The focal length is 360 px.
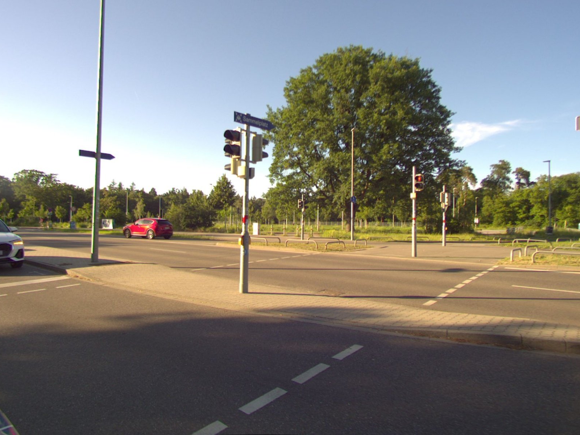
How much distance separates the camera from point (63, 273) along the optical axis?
9.19m

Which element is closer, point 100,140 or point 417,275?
point 417,275

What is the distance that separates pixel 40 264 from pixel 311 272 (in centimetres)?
821

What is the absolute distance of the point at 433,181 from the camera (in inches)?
1524

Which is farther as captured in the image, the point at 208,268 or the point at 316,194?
the point at 316,194

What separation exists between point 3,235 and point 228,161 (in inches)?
307

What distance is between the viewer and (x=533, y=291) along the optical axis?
7.34 m

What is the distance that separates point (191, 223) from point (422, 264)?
109ft

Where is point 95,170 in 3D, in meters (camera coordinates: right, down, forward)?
(-6.09, -1.43, 10.87)

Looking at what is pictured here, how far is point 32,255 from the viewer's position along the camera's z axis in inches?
521

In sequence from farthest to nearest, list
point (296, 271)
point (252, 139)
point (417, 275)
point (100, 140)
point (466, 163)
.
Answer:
point (466, 163)
point (100, 140)
point (296, 271)
point (417, 275)
point (252, 139)

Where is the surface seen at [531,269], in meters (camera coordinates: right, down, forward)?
(6.66, 1.41, 10.54)

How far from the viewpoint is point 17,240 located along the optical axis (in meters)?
10.2

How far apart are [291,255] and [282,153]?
2646cm

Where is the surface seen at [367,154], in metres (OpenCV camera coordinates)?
(7.34, -5.82, 35.26)

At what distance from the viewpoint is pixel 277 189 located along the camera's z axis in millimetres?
45817

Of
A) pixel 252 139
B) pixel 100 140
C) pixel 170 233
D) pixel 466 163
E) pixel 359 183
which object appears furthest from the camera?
pixel 466 163

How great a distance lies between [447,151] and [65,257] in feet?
126

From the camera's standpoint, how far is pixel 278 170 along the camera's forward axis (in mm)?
42044

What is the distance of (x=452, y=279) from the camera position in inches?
343

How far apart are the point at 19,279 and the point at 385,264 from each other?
1023 cm

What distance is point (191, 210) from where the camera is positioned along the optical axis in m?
41.1
